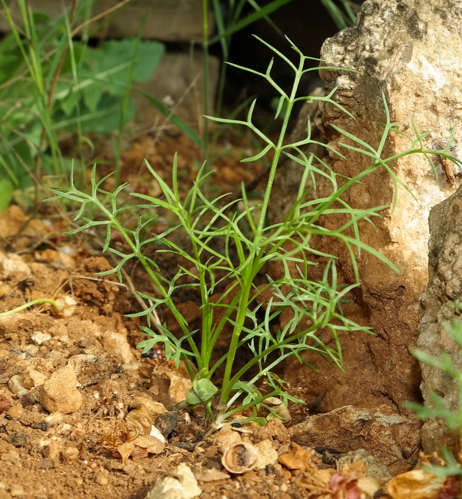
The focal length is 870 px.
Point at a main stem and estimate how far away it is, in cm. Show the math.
Pixel: (257, 244)
Opposite edges: (222, 402), (302, 57)
Size in the image = √((302 - 222)² + (402 - 57)²) = 354 px
Physical size ≈ 15.7 cm
Distance = focal length × physical size / size in the image = 870 × 15.7 / 354 = 38.6 cm
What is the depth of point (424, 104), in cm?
42.8
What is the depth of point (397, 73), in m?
0.42
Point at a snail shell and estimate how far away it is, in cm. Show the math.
Pixel: (240, 457)
Opposite edges: (223, 464), (257, 451)
Size in the image = √((257 - 223)² + (464 - 451)²) = 36 px
Physical size ≈ 1.6 cm
Distance = focal length × physical size / size in the image = 870 × 1.6 / 36 = 38.7 cm
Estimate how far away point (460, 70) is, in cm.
42.8
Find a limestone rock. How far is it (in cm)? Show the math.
Pixel: (363, 433)
Opposite edges: (293, 426), (419, 440)
Size in the image = √((419 - 293)² + (440 - 426)²) = 127 px
Physical size ≈ 5.9 cm
Distance = focal length × physical size / size in the image = 870 × 5.9 / 127 = 40.4 cm
